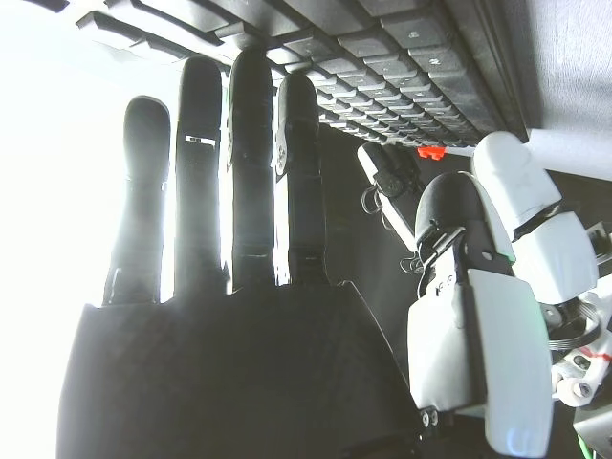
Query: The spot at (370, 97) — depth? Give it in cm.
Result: 18
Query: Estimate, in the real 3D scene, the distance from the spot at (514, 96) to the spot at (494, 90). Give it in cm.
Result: 2
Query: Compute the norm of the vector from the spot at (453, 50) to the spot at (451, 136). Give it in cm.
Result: 17
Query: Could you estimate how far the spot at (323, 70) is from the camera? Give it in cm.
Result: 15
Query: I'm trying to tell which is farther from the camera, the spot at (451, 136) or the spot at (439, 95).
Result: spot at (451, 136)
